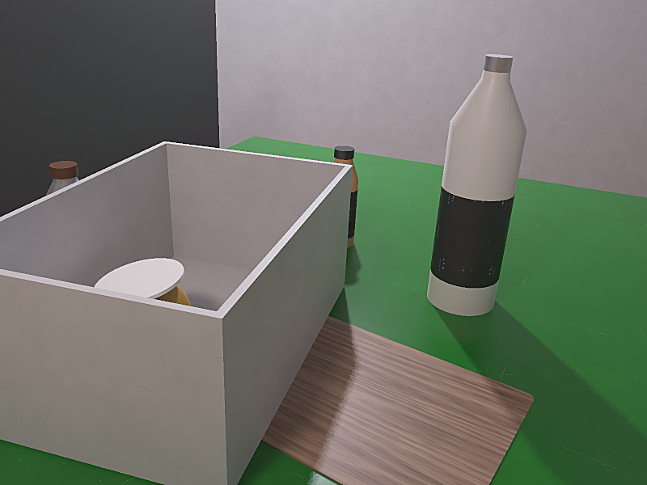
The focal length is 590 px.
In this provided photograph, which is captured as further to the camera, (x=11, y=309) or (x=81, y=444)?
(x=81, y=444)

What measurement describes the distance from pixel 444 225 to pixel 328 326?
0.188 m

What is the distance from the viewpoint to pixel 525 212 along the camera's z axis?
1092mm

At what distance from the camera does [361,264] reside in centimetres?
86.7

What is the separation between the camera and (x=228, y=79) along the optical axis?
8.910ft

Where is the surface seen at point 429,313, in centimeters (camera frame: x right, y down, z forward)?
(13.5, 9.0, 75.0)

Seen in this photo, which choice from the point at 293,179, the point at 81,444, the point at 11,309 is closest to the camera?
the point at 11,309

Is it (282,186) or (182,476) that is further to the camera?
(282,186)

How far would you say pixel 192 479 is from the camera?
469mm

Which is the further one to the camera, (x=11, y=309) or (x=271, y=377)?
(x=271, y=377)

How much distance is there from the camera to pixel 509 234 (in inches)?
39.15

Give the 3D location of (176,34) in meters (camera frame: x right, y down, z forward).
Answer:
(-0.327, -0.464, 1.317)

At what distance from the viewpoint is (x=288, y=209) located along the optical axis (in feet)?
2.536

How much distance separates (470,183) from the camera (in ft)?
2.232

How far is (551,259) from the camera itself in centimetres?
91.4

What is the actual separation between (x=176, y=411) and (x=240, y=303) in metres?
0.099

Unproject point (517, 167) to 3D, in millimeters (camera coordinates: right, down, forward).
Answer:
(224, -86, 683)

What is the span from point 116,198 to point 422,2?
228.4 cm

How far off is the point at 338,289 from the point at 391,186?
0.479 m

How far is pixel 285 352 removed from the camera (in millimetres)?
567

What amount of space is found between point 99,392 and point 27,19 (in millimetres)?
756

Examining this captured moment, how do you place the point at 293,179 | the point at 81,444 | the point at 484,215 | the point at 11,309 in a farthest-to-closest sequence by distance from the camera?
the point at 293,179
the point at 484,215
the point at 81,444
the point at 11,309

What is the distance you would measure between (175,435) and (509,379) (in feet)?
1.182
